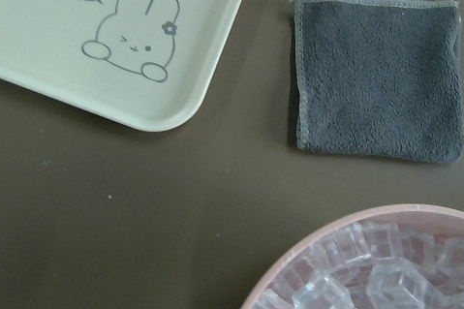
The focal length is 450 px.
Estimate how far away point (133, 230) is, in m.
0.29
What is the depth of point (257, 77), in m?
0.32
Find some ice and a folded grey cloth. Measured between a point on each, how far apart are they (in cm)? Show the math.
Ice: pixel (397, 289), depth ≈ 25.2 cm
Folded grey cloth: pixel (381, 80), depth ≈ 32.7 cm
Gap in the image plane ≈ 12.5 cm
Depth gap = 32.7 - 25.2 = 7.5 cm
Straight-line distance = sqrt(gap in the image plane^2 + depth gap^2) = sqrt(12.5^2 + 7.5^2) = 14.6 cm
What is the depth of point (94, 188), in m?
0.29
